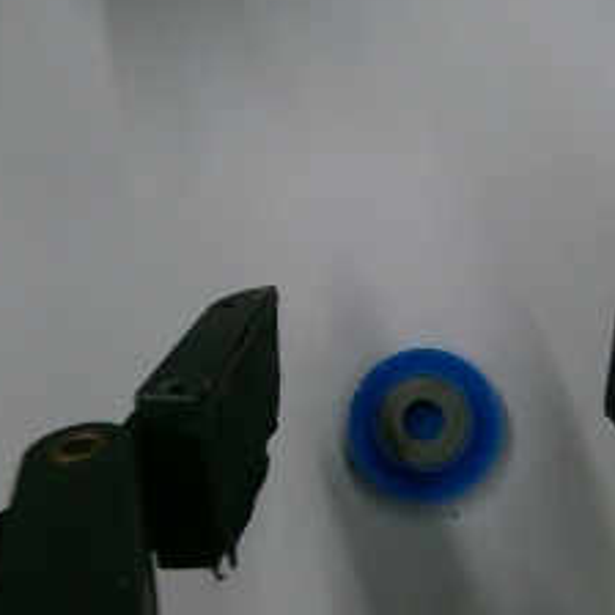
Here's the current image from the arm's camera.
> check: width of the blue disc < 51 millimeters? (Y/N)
Y
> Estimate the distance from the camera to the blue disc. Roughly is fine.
roughly 118 millimeters
